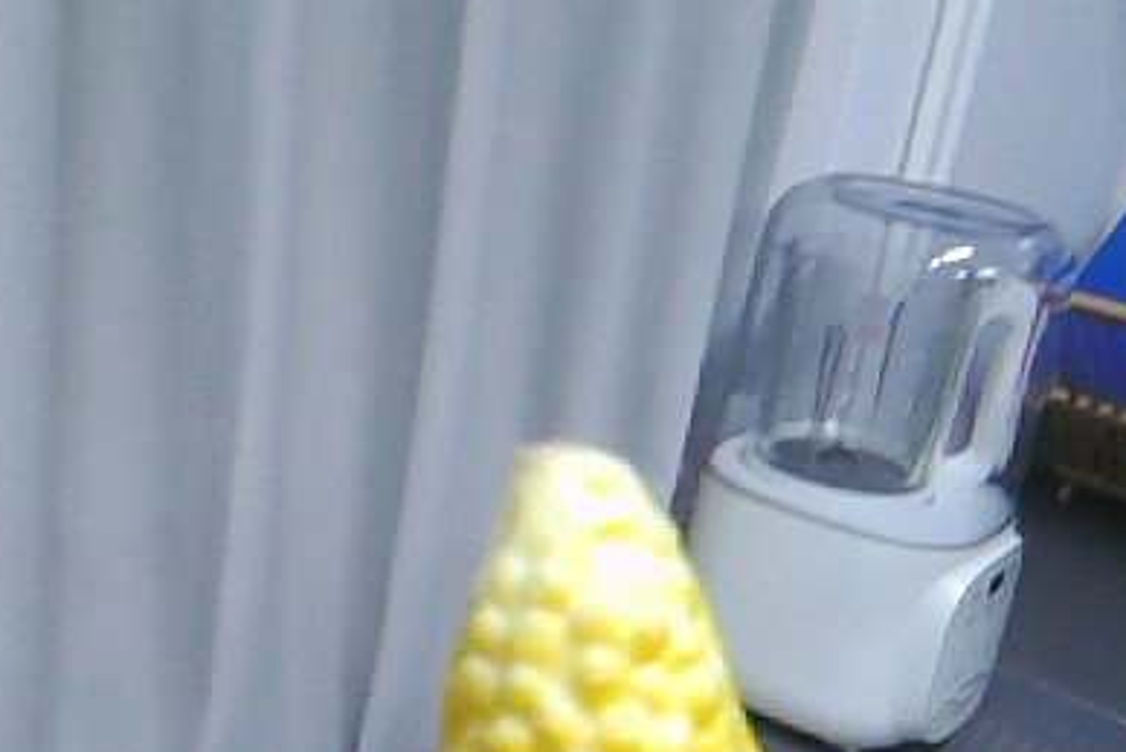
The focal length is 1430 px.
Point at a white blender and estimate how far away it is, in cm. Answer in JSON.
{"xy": [857, 544], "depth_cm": 90.2}
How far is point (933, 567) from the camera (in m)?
0.899
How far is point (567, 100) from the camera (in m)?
0.757
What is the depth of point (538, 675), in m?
0.099
